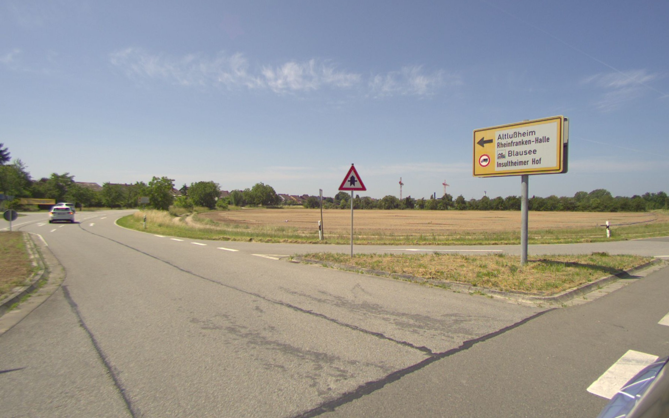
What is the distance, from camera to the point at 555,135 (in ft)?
28.5

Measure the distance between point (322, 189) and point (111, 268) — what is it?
36.6 ft

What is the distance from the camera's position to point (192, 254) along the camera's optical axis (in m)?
12.6

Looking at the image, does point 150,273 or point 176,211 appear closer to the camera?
point 150,273

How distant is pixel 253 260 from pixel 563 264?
27.3 feet

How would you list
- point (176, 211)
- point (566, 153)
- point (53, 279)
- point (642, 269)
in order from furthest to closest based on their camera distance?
1. point (176, 211)
2. point (642, 269)
3. point (566, 153)
4. point (53, 279)

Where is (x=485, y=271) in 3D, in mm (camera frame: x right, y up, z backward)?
(3254, -1313, -8068)

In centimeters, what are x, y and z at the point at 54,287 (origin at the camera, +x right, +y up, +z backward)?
(-548, -147, -724)

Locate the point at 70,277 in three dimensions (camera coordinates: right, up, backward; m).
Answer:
(-5.81, -1.46, -8.14)

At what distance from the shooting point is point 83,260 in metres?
10.8

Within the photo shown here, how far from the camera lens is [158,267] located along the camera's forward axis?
386 inches

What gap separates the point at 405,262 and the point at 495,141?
151 inches

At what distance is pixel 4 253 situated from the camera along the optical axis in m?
11.1

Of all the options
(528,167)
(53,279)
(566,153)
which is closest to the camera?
(53,279)

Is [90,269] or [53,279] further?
[90,269]

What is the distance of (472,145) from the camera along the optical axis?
33.3 ft

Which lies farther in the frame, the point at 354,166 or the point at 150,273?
the point at 354,166

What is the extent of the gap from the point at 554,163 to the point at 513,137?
46.8 inches

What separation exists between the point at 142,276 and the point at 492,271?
774 cm

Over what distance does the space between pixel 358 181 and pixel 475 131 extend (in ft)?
11.2

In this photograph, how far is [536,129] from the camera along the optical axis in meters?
9.03

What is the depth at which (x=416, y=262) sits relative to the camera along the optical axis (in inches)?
389

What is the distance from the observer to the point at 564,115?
8595 millimetres
